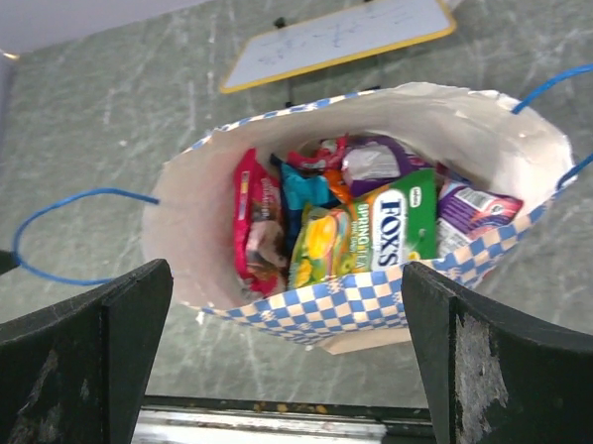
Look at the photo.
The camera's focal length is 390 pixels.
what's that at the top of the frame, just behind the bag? a whitish panel with a yellow edge
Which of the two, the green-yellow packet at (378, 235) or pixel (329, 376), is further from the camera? Pixel (329, 376)
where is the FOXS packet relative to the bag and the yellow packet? It's inside the bag, just right of the yellow packet.
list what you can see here An open bag with blue handles, several colourful packets, a pale panel with a yellow edge, a speckled grey surface and two black gripper fingers.
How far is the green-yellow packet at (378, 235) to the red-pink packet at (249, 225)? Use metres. 0.132m
